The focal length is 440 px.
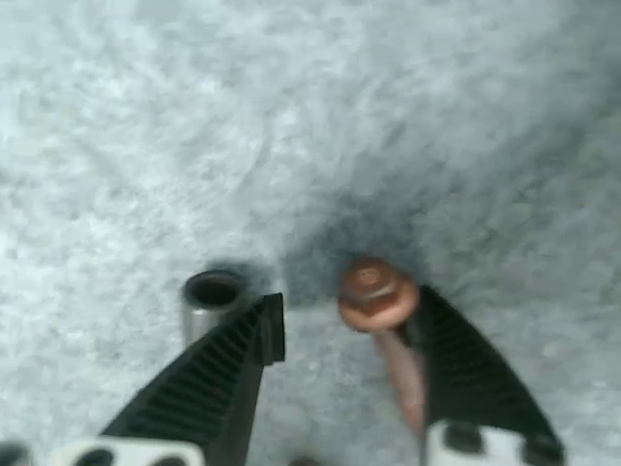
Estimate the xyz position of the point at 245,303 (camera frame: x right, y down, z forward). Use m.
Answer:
(-0.018, 0.020, 0.127)

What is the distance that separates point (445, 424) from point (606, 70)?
0.074 meters

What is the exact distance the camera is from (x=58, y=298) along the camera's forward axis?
0.448ft

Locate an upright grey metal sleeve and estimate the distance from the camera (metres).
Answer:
(212, 296), 0.118 metres

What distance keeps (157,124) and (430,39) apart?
0.062 m

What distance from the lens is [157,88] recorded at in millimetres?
97

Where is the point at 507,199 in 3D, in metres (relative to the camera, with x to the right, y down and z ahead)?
(0.046, -0.008, 0.101)

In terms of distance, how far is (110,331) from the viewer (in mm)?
142

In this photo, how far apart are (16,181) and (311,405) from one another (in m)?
0.112

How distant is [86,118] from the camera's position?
10.3 centimetres

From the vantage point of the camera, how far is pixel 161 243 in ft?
0.396

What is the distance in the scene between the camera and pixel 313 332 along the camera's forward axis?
132 mm

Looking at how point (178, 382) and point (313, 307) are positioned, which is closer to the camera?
point (178, 382)

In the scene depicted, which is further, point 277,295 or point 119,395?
point 119,395

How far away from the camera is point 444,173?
0.327 feet

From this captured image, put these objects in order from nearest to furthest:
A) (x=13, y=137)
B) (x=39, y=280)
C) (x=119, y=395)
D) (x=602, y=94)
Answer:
(x=602, y=94) < (x=13, y=137) < (x=39, y=280) < (x=119, y=395)

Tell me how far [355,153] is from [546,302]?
2.55 inches

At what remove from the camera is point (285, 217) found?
0.365ft
